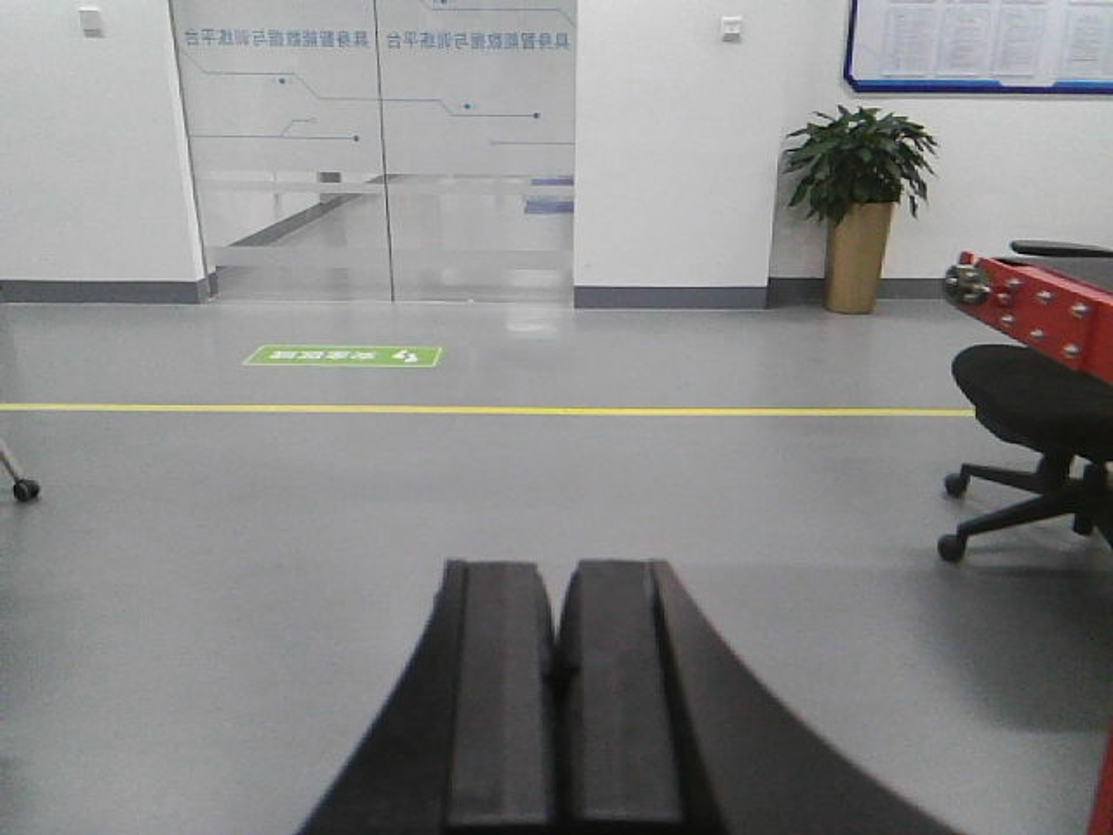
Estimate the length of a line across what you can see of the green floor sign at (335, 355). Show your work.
True size ≈ 73.3 cm
Opposite edges: (251, 355), (439, 355)
Size in the image = 439 − 251 = 188 px
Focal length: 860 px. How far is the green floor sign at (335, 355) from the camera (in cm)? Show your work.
Depth = focal length × true size ÷ size in the image = 860 × 73.3 ÷ 188 = 335.3 cm
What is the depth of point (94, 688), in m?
1.53
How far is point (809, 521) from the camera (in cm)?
212.7
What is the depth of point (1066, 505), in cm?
192.9
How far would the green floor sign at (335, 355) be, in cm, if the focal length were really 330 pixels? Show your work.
Depth = focal length × true size ÷ size in the image = 330 × 73.3 ÷ 188 = 128.7 cm
